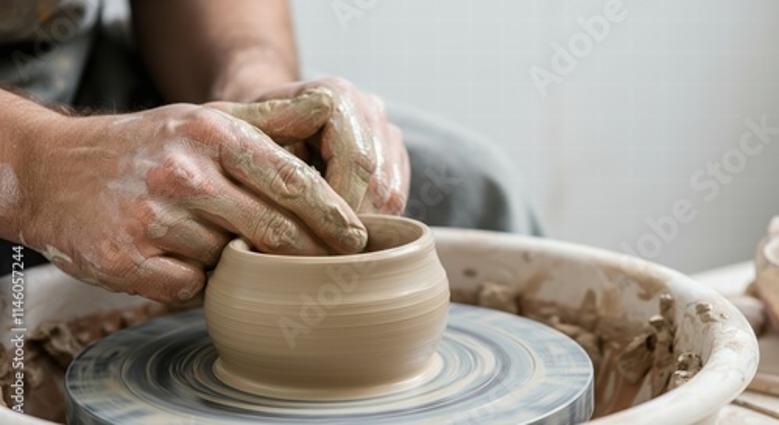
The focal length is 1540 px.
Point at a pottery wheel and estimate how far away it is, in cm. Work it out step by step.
Position in the image: (449, 393)
Endpoints: (66, 383), (589, 379)
Size in the image = sqrt((589 - 66)^2 + (383 - 379)^2) = 523 px
Physical size ≈ 27.2 cm
Depth = focal length * physical size / size in the image = 1540 * 27.2 / 523 = 80.1 cm
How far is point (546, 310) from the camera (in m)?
0.968
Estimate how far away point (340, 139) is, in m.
0.846
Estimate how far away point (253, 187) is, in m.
0.782
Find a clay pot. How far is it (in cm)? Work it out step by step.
Position in the image: (331, 315)
Endpoints: (212, 337), (446, 296)
Size in the image = sqrt((446 - 212)^2 + (337 - 296)^2) = 238 px
Physical size ≈ 11.9 cm
Depth = focal length * physical size / size in the image = 1540 * 11.9 / 238 = 77.0 cm
